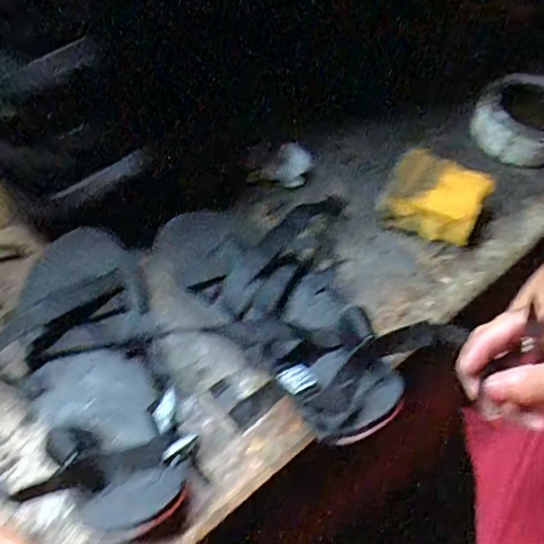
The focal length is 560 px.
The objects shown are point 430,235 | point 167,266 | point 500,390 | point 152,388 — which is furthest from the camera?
point 430,235

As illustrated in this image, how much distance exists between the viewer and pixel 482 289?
21.24 inches

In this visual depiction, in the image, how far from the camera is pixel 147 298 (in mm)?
484

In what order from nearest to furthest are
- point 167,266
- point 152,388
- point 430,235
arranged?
point 152,388 → point 167,266 → point 430,235

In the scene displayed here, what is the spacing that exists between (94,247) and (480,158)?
403 mm

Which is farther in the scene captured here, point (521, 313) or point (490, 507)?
point (490, 507)

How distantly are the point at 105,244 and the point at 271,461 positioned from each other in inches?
8.96

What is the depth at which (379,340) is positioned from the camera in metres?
0.42

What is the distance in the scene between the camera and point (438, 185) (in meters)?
0.54

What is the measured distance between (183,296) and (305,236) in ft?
0.41

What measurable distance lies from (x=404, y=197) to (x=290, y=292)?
15.5 cm

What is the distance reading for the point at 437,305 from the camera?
0.52 metres

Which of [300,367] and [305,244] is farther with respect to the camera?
[305,244]

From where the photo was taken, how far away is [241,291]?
47.0 cm

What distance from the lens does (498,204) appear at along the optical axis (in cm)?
57.4

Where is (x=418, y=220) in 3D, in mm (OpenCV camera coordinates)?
(140, -50, 539)

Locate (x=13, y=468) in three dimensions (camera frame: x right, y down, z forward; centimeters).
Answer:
(-19.6, 14.9, 42.7)

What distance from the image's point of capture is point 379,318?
50.2 cm

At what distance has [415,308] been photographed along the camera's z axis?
0.52m

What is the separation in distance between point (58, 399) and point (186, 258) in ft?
0.52

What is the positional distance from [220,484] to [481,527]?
0.852 ft

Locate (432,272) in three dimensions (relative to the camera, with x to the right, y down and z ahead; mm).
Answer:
(152, 0, 532)

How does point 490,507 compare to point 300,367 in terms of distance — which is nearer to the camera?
point 300,367
